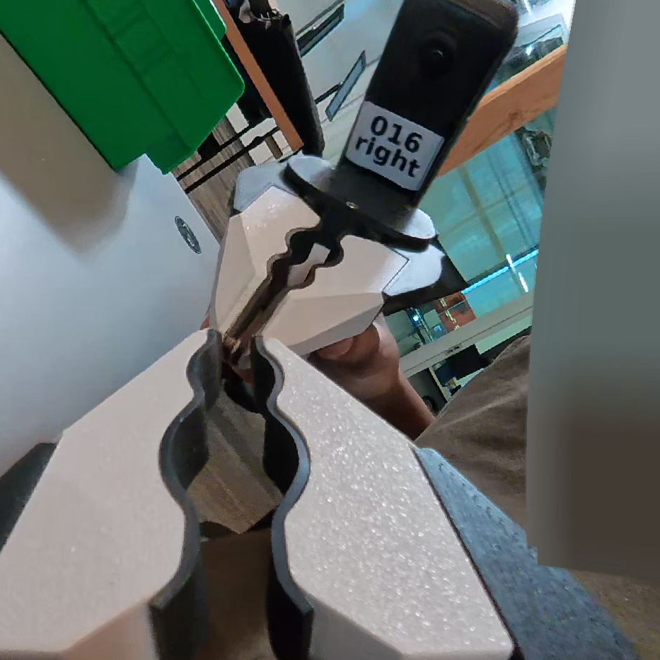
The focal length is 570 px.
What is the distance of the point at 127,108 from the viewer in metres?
0.353

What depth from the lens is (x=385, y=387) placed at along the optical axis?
12.09 inches

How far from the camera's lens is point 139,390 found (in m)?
0.103

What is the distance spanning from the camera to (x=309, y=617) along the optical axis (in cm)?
6.7

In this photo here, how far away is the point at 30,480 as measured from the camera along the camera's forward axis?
0.079m

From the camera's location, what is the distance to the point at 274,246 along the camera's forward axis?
19.3 centimetres

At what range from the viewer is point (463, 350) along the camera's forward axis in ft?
14.358
